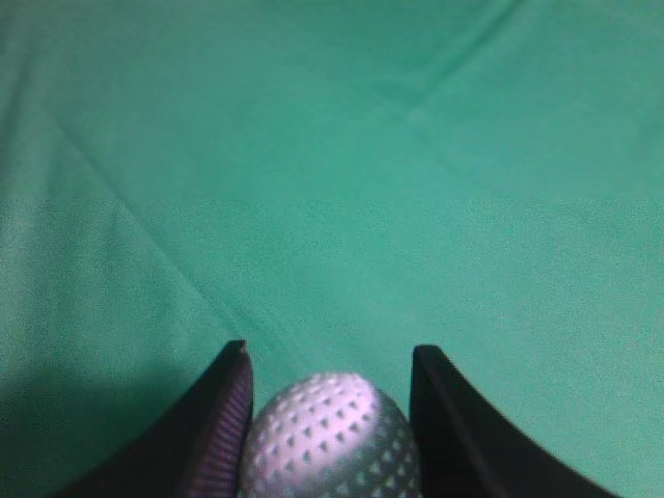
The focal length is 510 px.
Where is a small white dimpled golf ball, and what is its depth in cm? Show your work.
Pixel: (332, 437)
Opposite edges: (248, 435), (411, 435)
Span in pixels = 411 - 248 = 163 px
Real span ≈ 3.3 cm
Depth = focal length · real span / span in pixels = 510 · 3.3 / 163 = 10.3 cm
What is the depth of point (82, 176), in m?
0.360
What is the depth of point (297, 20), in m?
0.407
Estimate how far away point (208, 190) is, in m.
0.336
